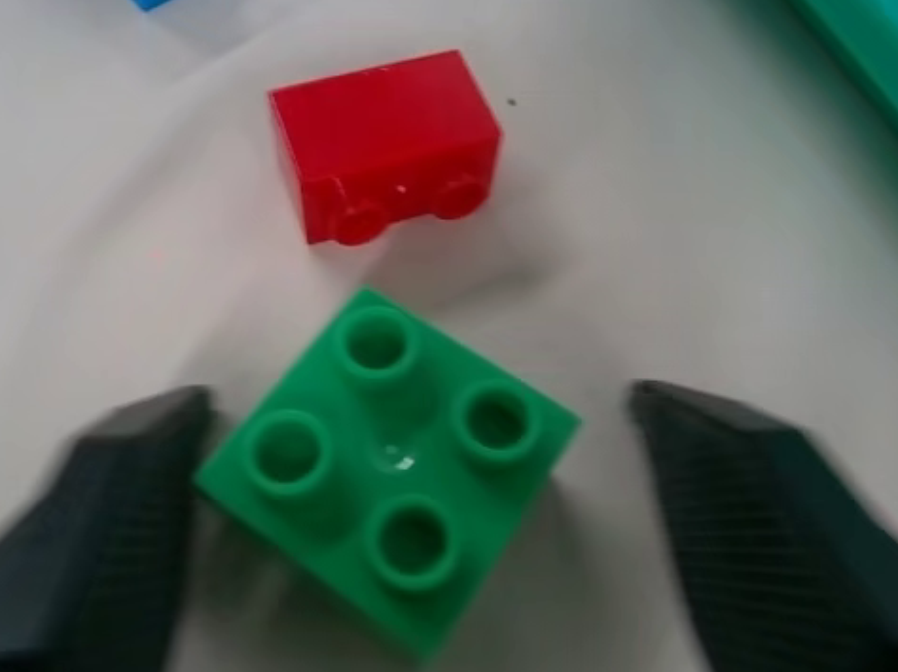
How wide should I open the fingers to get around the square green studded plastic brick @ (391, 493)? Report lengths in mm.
It's about 32 mm across.
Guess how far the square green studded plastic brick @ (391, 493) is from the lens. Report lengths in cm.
8 cm or so.
